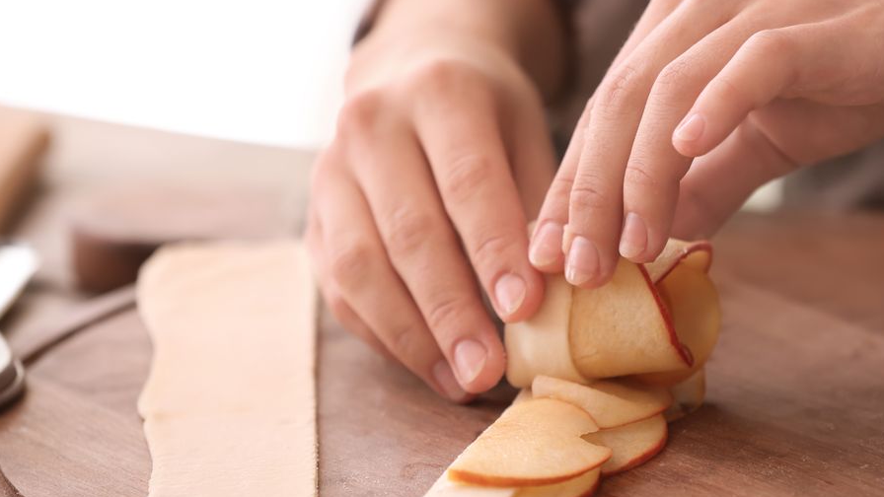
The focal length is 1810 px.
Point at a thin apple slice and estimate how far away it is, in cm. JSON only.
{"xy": [532, 447], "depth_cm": 51.0}
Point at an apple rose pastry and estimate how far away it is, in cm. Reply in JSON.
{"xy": [573, 405], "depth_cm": 54.0}
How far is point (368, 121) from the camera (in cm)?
60.9
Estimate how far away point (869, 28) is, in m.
0.527
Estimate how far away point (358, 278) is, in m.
0.586
